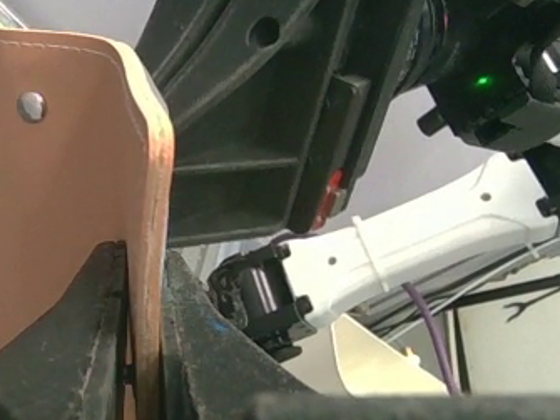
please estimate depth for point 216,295 Depth: 595mm.
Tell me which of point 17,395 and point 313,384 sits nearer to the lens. point 17,395
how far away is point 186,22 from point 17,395 Approximately 141mm.
